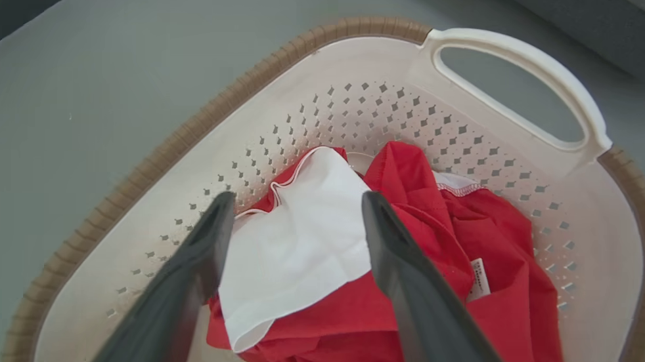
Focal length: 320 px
**Is pixel (521,165) nearer the camera than pixel (124,269) is?**
no

**Do you think pixel (343,286) or pixel (244,40) is closer to the camera?**
The closer one is pixel (343,286).

**For my depth test, please say which of pixel (548,294) and pixel (643,273) is the farther object.**
pixel (548,294)

**What's the distance to pixel (92,120) from the camera position?**
About 32.1 cm from the camera.

